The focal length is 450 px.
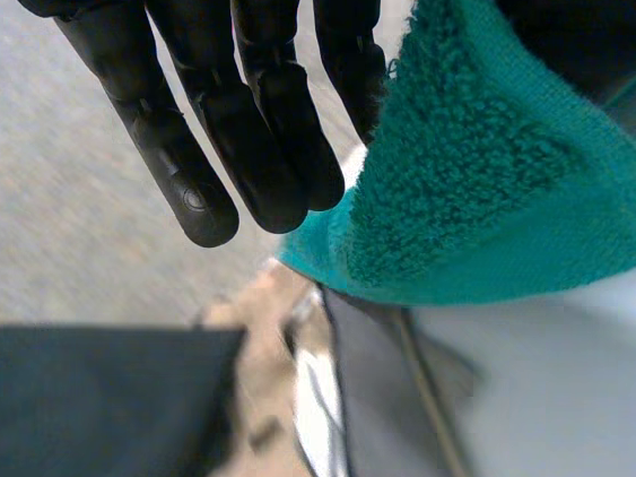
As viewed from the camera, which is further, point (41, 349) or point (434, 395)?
point (41, 349)

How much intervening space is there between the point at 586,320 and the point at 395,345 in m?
0.088

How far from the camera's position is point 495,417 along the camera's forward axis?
15.7 centimetres

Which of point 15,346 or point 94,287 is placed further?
point 94,287

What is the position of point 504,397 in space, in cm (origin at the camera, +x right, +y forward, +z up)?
(6.8, 16.0, -5.8)

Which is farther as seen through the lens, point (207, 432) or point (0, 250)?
point (0, 250)

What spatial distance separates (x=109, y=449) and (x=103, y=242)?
1.254ft

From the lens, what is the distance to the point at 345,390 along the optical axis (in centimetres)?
22.1

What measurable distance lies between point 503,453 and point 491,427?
0.035 ft

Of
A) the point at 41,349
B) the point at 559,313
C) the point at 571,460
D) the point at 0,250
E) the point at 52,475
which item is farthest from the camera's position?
the point at 0,250

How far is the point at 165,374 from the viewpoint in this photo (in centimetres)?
26.1

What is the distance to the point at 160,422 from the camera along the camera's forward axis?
0.231m

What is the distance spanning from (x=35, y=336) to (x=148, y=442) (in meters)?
0.126

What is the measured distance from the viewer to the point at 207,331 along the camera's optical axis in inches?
11.86

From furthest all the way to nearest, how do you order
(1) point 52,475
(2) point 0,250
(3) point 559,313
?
(2) point 0,250
(1) point 52,475
(3) point 559,313

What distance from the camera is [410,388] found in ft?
0.622

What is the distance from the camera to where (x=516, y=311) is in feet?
0.600

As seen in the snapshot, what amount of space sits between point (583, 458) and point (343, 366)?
128 mm

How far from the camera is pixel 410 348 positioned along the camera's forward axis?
208 millimetres

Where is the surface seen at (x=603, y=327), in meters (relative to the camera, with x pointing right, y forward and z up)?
(0.098, 0.148, -0.030)

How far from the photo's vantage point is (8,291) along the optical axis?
0.529 metres

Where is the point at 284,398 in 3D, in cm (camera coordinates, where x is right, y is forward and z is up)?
(-1.8, 24.0, -8.6)

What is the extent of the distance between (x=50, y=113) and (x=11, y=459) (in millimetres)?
424
